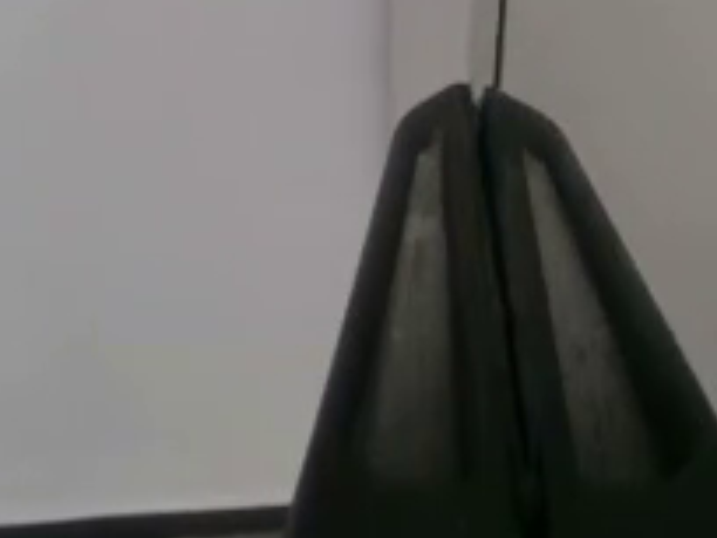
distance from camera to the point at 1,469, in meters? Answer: 0.756 m
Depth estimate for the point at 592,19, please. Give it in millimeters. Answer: 283 mm
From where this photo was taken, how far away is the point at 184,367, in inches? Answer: 27.7 in
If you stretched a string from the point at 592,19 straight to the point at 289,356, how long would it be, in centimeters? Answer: 44.9 cm
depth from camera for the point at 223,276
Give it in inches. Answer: 25.7 in
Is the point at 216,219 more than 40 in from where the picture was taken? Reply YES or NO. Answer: NO
